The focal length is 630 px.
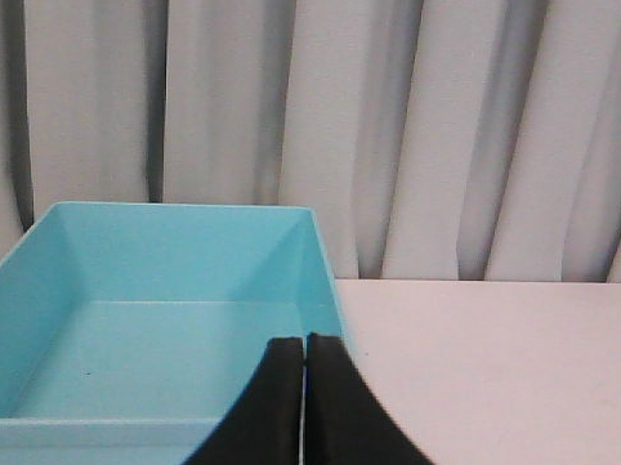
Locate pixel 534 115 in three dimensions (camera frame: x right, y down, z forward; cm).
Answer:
(22.4, -11.8, 64.3)

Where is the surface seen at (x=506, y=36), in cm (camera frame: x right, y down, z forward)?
(19.1, -19.0, 62.2)

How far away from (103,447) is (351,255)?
1.367 ft

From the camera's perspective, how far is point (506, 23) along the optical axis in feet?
2.023

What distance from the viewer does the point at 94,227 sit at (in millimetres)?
579

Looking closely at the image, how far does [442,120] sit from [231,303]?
27.8 cm

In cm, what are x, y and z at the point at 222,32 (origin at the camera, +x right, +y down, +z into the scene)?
(-8.1, -18.2, 57.9)

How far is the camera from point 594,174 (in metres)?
0.691

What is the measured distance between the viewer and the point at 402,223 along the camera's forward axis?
68.7 cm

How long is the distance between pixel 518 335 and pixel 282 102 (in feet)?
1.065

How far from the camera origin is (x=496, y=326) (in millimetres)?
627

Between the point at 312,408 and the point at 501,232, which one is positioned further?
the point at 501,232

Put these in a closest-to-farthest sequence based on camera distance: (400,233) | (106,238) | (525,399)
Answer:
(525,399) < (106,238) < (400,233)

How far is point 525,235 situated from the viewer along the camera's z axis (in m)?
0.710

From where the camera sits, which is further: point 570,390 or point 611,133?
point 611,133

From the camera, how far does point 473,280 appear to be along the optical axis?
0.743 metres

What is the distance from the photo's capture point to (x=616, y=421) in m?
0.511

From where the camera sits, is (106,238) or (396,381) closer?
(396,381)

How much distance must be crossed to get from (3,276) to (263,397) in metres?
0.415

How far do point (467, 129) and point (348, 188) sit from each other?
133mm

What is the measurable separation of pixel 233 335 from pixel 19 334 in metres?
0.178

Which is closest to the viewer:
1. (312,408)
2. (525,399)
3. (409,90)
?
(312,408)

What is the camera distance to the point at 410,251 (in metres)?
0.706
